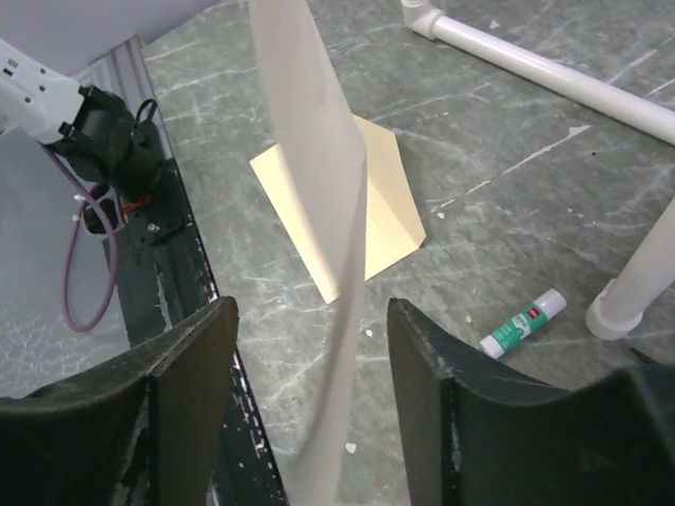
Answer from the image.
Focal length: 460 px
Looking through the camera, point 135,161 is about 55 cm away.
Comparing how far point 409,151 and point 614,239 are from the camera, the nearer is point 614,239.
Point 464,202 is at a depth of 48 cm.
